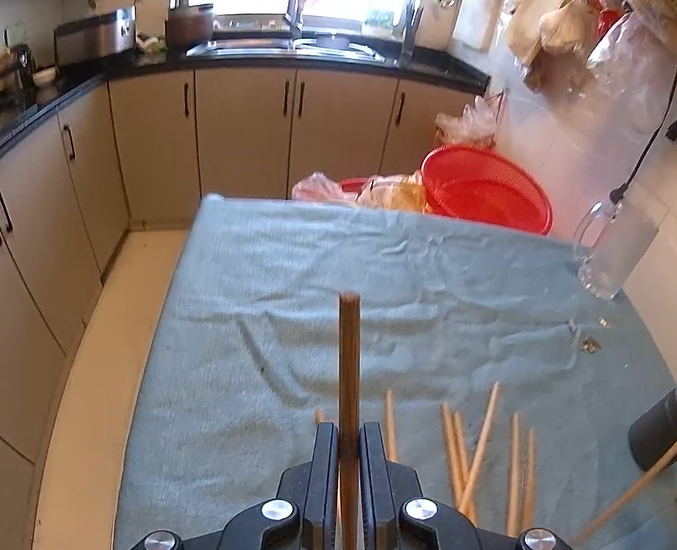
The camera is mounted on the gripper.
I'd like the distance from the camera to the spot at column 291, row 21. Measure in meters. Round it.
About 1.40 meters.
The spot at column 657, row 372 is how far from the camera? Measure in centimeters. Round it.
About 41 centimeters.
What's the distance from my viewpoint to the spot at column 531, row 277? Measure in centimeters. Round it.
About 51 centimeters.
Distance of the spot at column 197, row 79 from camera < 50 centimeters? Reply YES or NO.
NO.
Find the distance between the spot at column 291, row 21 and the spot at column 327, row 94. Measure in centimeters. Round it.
About 50 centimeters.
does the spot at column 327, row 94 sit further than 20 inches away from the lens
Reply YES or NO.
YES.
